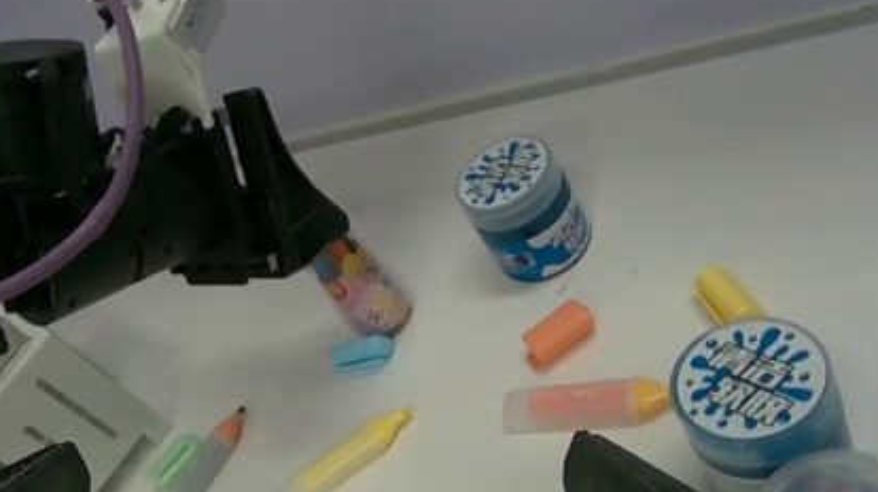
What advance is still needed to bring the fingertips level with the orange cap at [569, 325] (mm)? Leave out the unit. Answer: 238
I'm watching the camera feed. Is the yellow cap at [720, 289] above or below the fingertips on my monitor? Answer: Above.
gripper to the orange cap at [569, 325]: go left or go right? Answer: right
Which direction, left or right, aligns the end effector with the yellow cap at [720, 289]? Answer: right
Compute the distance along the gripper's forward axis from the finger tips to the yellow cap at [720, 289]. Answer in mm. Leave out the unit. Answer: 223
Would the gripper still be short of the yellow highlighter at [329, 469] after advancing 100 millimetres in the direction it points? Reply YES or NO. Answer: YES.
